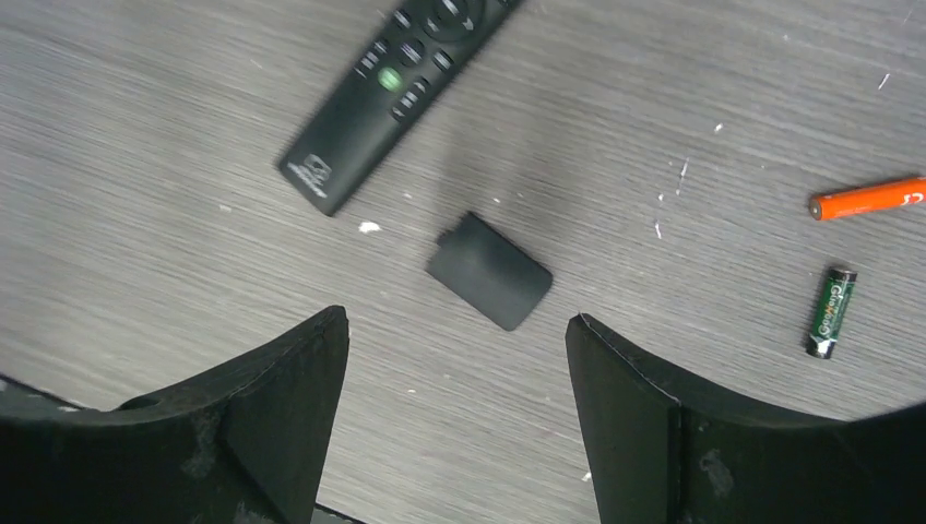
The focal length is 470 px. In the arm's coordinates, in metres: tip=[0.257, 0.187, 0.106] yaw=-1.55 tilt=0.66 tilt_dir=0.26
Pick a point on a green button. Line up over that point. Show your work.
Green button: pixel (390, 81)
Where the gripper would land: (491, 254)
Offset right in the image ≈ -0.045 m
Offset up in the image ≈ 0.081 m
Image right, in the arm's axes = (cos(yaw), sin(yaw)) = (cos(-1.55), sin(-1.55)) = (0.021, -1.000)
Image up, in the arm's axes = (-sin(yaw), cos(yaw)) = (1.000, 0.021)
Move = offset right · image right + offset up · image up = -0.045 · (0.021, -1.000) + 0.081 · (1.000, 0.021) = (0.080, 0.047) m
Target = tip + move = (0.257, 0.187) + (0.080, 0.047) = (0.337, 0.234) m
Distance to move = √(0.080² + 0.047²) = 0.093 m
Lined up before the move (within 0.02 m)? 0.093 ≥ 0.02, so no
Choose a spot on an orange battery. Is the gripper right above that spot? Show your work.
Orange battery: pixel (898, 193)
Where the gripper would land: (491, 254)
Offset right in the image ≈ 0.170 m
Offset up in the image ≈ 0.035 m
Image right, in the arm's axes = (cos(yaw), sin(yaw)) = (cos(-1.55), sin(-1.55)) = (0.021, -1.000)
Image up, in the arm's axes = (-sin(yaw), cos(yaw)) = (1.000, 0.021)
Move = offset right · image right + offset up · image up = 0.170 · (0.021, -1.000) + 0.035 · (1.000, 0.021) = (0.039, -0.169) m
Target = tip + move = (0.257, 0.187) + (0.039, -0.169) = (0.296, 0.018) m
Distance to move = √(0.039² + (-0.169)²) = 0.173 m
Lined up (within 0.02 m)? 0.173 ≥ 0.02, so no
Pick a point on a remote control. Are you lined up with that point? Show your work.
Remote control: pixel (435, 32)
Where the gripper would land: (491, 254)
Offset right in the image ≈ -0.025 m
Offset up in the image ≈ 0.100 m
Image right, in the arm's axes = (cos(yaw), sin(yaw)) = (cos(-1.55), sin(-1.55)) = (0.021, -1.000)
Image up, in the arm's axes = (-sin(yaw), cos(yaw)) = (1.000, 0.021)
Move = offset right · image right + offset up · image up = -0.025 · (0.021, -1.000) + 0.100 · (1.000, 0.021) = (0.099, 0.027) m
Target = tip + move = (0.257, 0.187) + (0.099, 0.027) = (0.356, 0.214) m
Distance to move = √(0.099² + 0.027²) = 0.103 m
Lined up (within 0.02 m)? 0.103 ≥ 0.02, so no
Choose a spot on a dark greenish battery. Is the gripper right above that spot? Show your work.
Dark greenish battery: pixel (840, 277)
Where the gripper would land: (491, 254)
Offset right in the image ≈ 0.157 m
Offset up in the image ≈ -0.003 m
Image right, in the arm's axes = (cos(yaw), sin(yaw)) = (cos(-1.55), sin(-1.55)) = (0.021, -1.000)
Image up, in the arm's axes = (-sin(yaw), cos(yaw)) = (1.000, 0.021)
Move = offset right · image right + offset up · image up = 0.157 · (0.021, -1.000) + (-0.003) · (1.000, 0.021) = (0.000, -0.157) m
Target = tip + move = (0.257, 0.187) + (0.000, -0.157) = (0.257, 0.030) m
Distance to move = √(0.000² + (-0.157)²) = 0.157 m
Lined up (within 0.02 m)? 0.157 ≥ 0.02, so no
